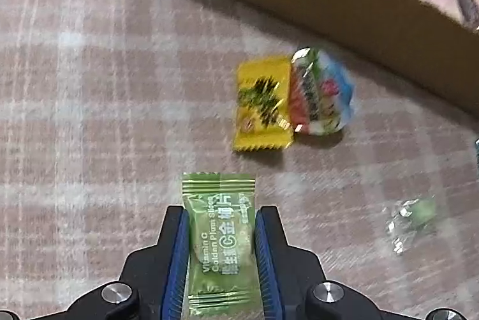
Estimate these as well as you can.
<question>When painting this scene from back to front, would the green candy packet at column 217, row 200 be painted after the yellow packet at column 263, row 80?</question>
<answer>yes</answer>
<question>Advising a photographer using on-camera flash on two matching objects: which risks being overexposed, the green candy packet at column 217, row 200 or the yellow packet at column 263, row 80?</question>
<answer>the green candy packet</answer>
